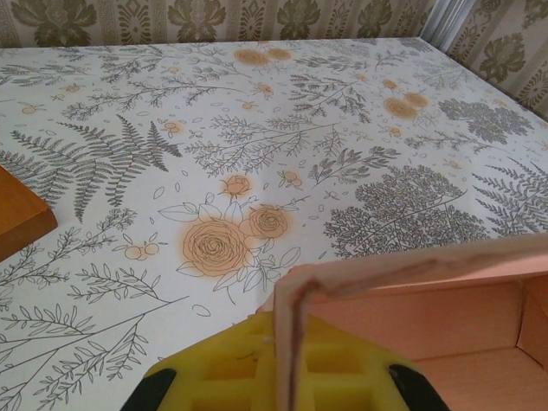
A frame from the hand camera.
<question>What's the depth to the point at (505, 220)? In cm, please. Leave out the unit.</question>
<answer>28.9</answer>
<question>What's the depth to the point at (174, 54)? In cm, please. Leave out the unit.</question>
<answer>36.3</answer>
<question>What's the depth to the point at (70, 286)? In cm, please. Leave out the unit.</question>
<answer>17.8</answer>
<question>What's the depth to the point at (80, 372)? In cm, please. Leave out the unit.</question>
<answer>15.4</answer>
